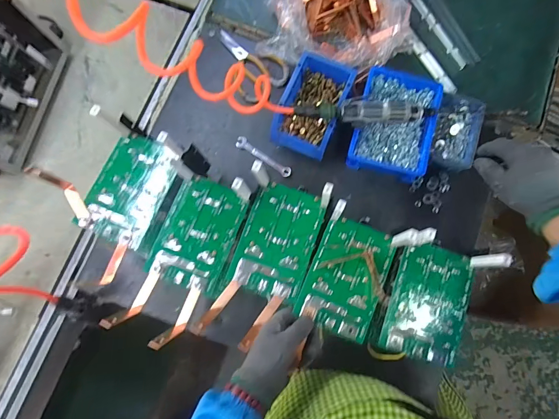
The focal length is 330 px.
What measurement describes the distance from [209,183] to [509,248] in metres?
1.116

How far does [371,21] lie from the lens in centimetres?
66.1

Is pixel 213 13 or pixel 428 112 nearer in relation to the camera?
pixel 428 112

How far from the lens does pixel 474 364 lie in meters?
1.195

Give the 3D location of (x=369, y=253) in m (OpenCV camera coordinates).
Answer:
(0.138, 0.067, 0.487)

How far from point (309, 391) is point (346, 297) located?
14.7 centimetres

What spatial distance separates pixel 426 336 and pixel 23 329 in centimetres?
70.7

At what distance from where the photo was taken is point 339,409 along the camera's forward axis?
0.420 meters

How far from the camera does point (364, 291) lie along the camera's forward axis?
48.2 centimetres

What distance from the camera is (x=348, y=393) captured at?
0.440 meters

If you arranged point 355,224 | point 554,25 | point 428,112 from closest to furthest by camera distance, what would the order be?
1. point 355,224
2. point 428,112
3. point 554,25

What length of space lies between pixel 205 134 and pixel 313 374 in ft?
1.628

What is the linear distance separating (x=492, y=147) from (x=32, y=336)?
0.841m

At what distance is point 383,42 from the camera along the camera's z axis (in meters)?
0.630

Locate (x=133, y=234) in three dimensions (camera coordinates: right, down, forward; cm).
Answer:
(-22.5, 3.9, 53.0)

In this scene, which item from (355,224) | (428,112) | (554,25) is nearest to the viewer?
(355,224)

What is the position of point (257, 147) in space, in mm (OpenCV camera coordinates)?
(-43, -127, 676)

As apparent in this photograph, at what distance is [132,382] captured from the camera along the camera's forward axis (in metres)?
1.312

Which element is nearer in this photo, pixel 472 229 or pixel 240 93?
pixel 472 229

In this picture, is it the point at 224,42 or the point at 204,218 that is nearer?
the point at 204,218

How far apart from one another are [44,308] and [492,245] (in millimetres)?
1312

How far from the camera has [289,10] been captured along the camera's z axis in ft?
2.109

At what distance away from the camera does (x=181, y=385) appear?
118.8 centimetres
